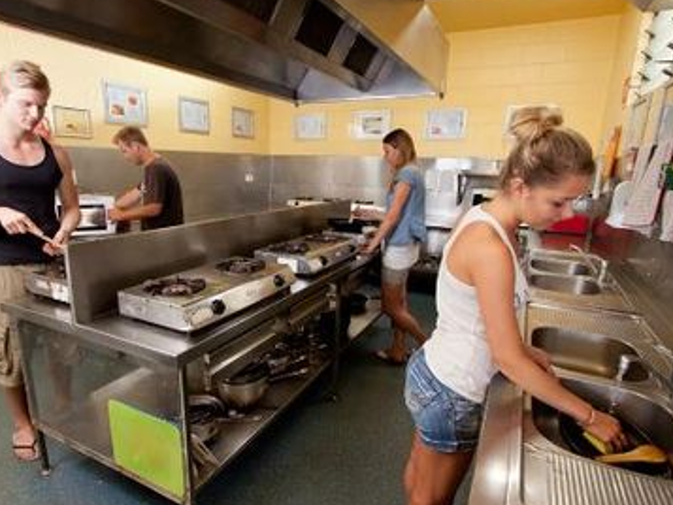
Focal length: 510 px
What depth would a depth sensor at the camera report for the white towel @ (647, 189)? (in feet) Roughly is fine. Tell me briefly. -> Its depth is about 6 feet.
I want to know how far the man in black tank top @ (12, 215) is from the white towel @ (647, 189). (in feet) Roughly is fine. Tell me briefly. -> 8 feet or so.
